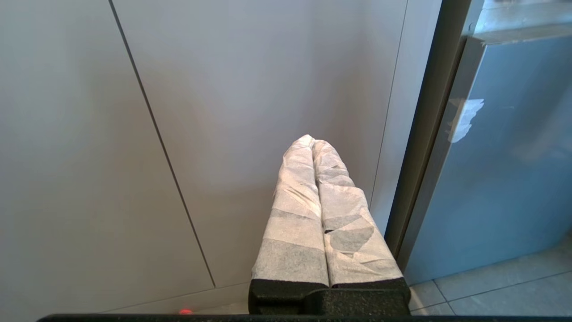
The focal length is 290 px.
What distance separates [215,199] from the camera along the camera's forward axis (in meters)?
0.66

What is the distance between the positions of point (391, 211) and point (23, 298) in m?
0.99

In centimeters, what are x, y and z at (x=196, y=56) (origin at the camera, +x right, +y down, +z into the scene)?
(-14.1, -16.7, 45.5)

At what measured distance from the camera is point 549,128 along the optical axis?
64.6 centimetres

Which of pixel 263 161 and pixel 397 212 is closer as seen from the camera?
pixel 263 161

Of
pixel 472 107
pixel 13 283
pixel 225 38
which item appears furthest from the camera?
pixel 13 283

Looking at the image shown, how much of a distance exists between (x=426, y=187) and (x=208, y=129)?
1.757 ft

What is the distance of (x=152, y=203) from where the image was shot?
0.62 m

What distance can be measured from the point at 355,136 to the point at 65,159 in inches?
22.23

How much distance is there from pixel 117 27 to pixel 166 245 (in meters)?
0.50

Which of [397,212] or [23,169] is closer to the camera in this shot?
[23,169]

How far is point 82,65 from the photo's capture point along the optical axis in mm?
421

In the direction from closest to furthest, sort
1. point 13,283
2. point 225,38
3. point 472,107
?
point 225,38
point 472,107
point 13,283

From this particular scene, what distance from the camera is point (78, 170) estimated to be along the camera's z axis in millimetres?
526

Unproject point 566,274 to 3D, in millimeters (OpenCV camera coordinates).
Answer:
(1013, 408, 1036)

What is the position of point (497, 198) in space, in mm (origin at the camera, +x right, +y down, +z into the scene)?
(568, 97, 770)

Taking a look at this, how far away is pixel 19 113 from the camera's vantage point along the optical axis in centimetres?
44.1

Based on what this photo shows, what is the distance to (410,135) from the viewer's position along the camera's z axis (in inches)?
28.51

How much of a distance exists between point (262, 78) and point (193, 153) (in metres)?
0.20

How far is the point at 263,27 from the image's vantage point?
453 millimetres

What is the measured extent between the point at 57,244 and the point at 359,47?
0.74m

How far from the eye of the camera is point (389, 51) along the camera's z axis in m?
0.54
